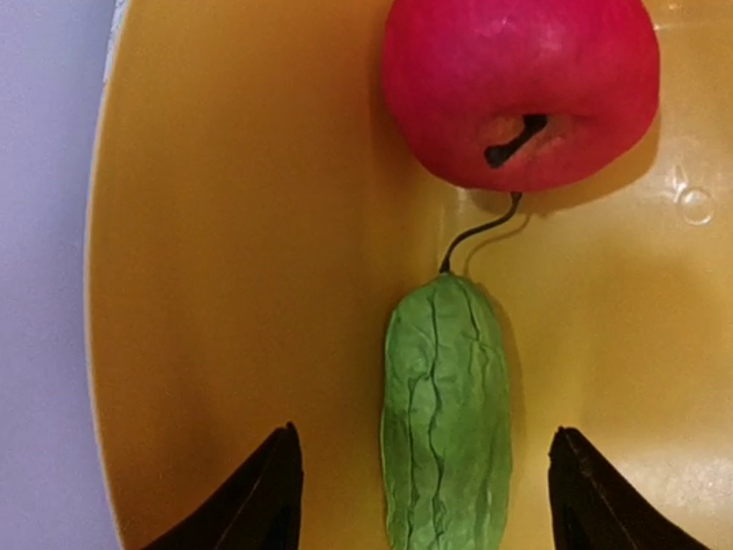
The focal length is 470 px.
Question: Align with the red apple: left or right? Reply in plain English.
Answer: Right, that's it.

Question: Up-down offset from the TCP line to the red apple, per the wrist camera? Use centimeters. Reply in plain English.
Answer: Approximately 8.0 centimeters up.

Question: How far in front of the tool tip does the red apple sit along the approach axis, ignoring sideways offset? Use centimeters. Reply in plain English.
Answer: The red apple is 3.2 centimeters ahead.

